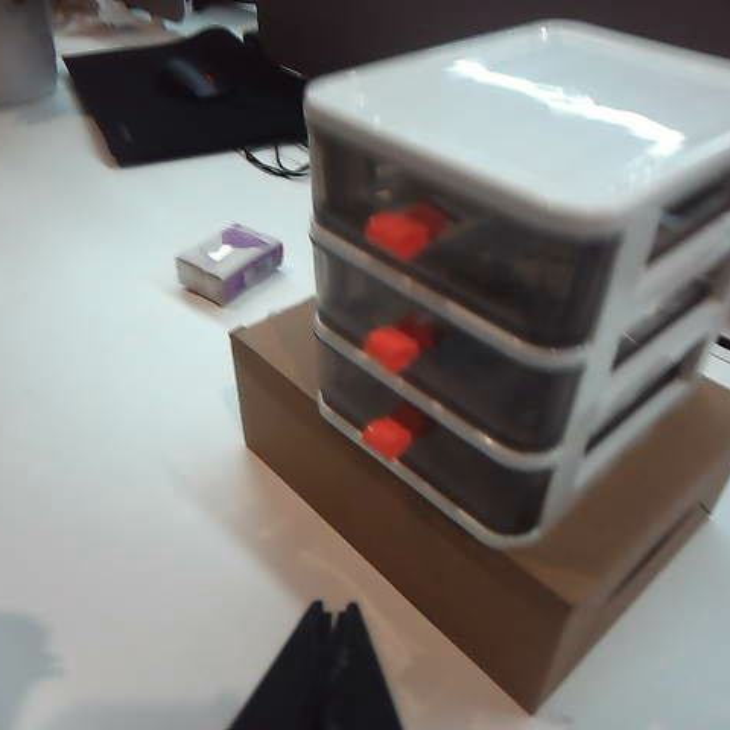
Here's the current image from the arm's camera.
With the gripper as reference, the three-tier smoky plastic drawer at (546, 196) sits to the right.
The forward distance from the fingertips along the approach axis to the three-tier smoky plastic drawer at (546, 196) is 120 mm.
